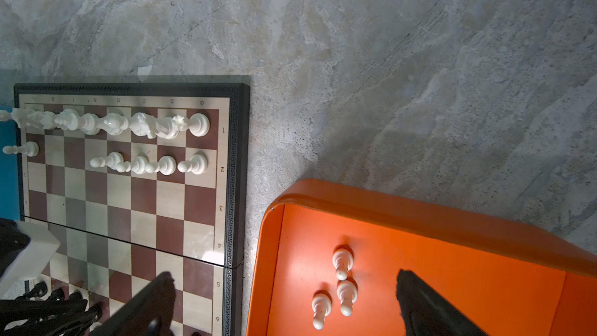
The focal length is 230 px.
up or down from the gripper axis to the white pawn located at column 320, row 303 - Down
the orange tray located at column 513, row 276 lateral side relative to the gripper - Right
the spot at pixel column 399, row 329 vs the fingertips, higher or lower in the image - Lower
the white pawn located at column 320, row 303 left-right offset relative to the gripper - Right 3.0 centimeters
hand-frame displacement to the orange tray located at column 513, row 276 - Right 15.0 centimeters, then down 4.5 centimeters, then forward 3.5 centimeters
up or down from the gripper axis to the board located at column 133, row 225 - Down
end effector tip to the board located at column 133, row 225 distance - 19.5 centimeters
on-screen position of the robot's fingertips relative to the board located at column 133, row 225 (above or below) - Below
